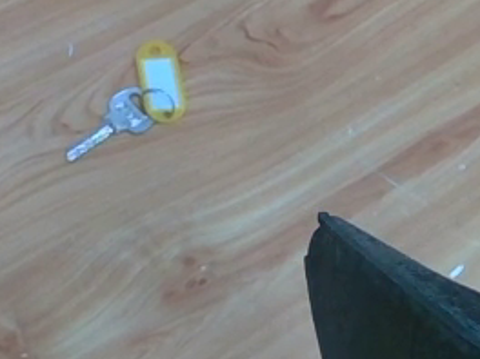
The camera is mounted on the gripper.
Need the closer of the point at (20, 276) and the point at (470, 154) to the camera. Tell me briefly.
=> The point at (20, 276), by the look of it.
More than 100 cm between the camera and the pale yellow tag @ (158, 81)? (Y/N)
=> N
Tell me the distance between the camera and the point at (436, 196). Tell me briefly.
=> About 40.9 cm.
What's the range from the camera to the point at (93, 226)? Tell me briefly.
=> Maybe 37.5 cm.
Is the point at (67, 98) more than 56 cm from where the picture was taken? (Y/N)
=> N
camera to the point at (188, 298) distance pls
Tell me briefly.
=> About 37.0 cm.
